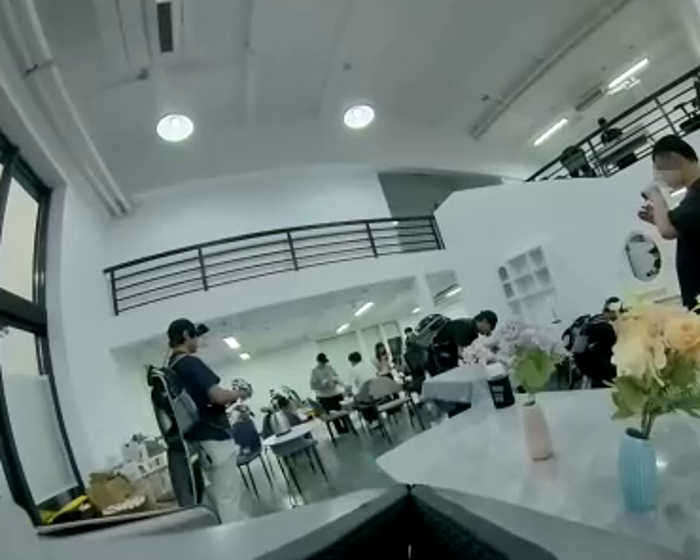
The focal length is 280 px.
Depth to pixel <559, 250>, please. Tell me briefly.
Judging by eye, pixel <559, 250> is 331.2 centimeters from the camera.
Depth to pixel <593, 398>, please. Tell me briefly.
Judging by eye, pixel <593, 398> is 60.6 centimeters from the camera.
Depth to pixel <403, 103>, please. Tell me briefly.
Judging by eye, pixel <403, 103> is 578.4 centimeters from the camera.
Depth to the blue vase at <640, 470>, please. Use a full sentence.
Judging by eye, the blue vase at <640, 470> is 19.2 centimeters from the camera.
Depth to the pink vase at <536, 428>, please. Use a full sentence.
Judging by eye, the pink vase at <536, 428> is 45.2 centimeters from the camera.
